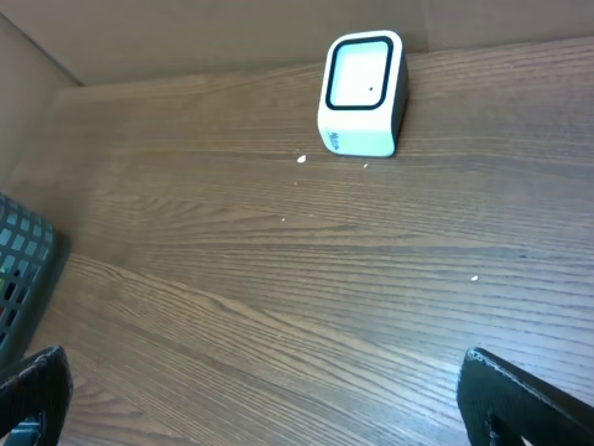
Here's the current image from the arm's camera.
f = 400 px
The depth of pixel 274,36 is 23.6 inches.
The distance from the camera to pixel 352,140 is 19.1 inches.
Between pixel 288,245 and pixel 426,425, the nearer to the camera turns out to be pixel 426,425.
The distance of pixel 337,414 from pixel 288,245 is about 7.7 inches.
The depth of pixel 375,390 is 15.5 inches.
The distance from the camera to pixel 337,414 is 15.6 inches.
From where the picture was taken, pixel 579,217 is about 15.3 inches away.
